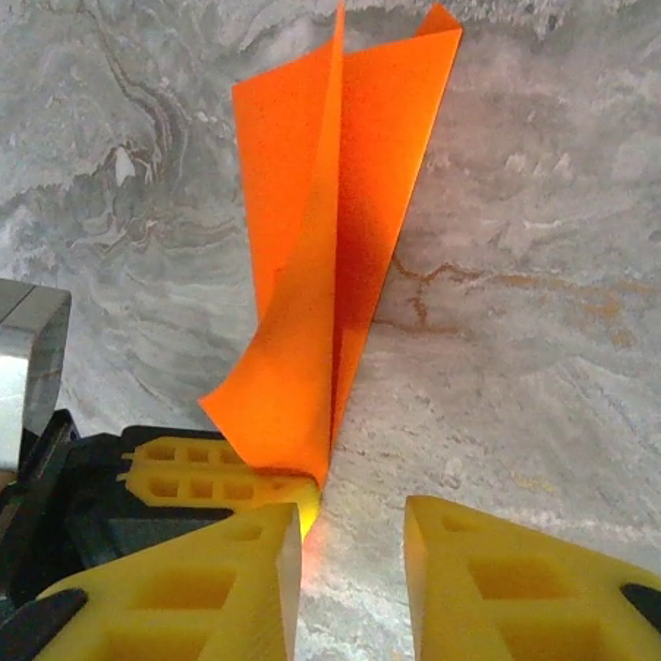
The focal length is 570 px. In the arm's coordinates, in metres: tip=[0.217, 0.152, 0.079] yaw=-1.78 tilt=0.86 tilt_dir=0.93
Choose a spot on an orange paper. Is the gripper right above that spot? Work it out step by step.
Orange paper: pixel (355, 173)
Where the gripper would land: (550, 430)
Gap right in the picture ≈ -0.054 m
Gap up in the picture ≈ 0.065 m
Picture right, in the arm's axes = (cos(yaw), sin(yaw)) = (cos(-1.78), sin(-1.78)) = (-0.208, -0.978)
Picture up, in the arm's axes = (-sin(yaw), cos(yaw)) = (0.978, -0.208)
Move = gap right × picture right + gap up × picture up = -0.054 × (-0.208, -0.978) + 0.065 × (0.978, -0.208) = (0.075, 0.039) m
Goal = tip + move = (0.217, 0.152) + (0.075, 0.039) = (0.292, 0.191) m
Length of the move = √(0.075² + 0.039²) = 0.085 m
Lined up (within 0.02 m)? 0.085 ≥ 0.02, so no
